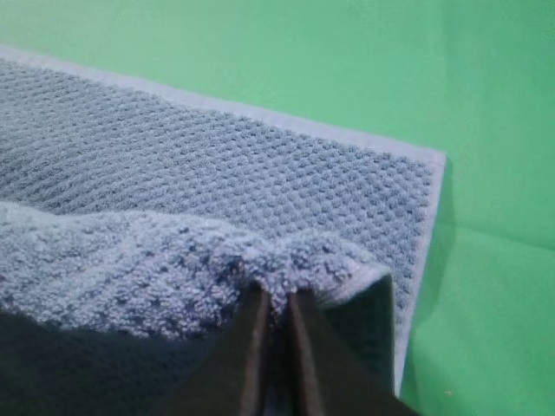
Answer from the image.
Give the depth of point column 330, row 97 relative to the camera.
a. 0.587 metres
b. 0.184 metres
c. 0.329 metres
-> c
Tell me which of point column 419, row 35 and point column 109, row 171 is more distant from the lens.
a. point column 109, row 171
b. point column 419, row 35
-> b
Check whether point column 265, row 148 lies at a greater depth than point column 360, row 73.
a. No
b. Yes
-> a
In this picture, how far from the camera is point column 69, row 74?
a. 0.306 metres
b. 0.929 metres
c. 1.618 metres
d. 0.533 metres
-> a
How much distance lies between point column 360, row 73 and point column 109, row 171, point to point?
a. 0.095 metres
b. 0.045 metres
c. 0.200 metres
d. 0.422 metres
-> c
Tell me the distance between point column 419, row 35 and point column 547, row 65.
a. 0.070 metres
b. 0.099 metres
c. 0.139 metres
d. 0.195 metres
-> b
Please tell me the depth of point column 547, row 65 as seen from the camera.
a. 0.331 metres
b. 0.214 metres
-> a
